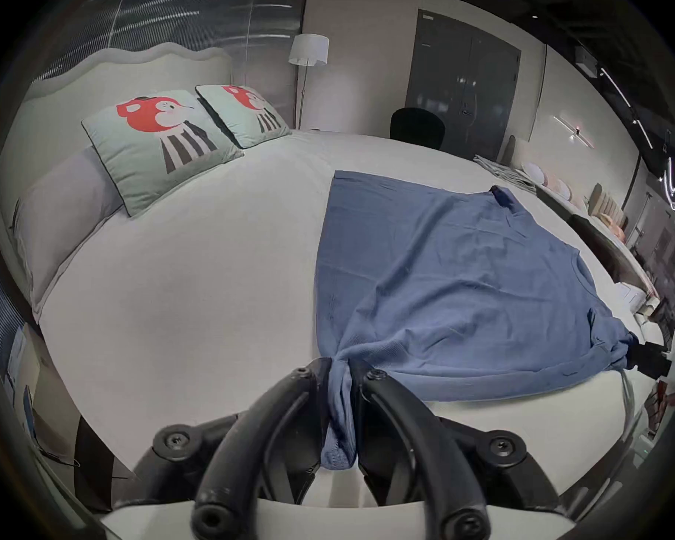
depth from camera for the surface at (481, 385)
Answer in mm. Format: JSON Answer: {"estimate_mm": 131}
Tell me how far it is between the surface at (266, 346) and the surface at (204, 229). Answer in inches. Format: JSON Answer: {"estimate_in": 8.5}
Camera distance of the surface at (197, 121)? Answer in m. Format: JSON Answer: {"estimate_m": 0.413}
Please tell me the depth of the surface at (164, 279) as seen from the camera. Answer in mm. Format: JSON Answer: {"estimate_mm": 199}
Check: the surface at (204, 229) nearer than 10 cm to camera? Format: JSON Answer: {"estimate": false}
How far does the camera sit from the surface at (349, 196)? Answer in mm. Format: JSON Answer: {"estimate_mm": 355}
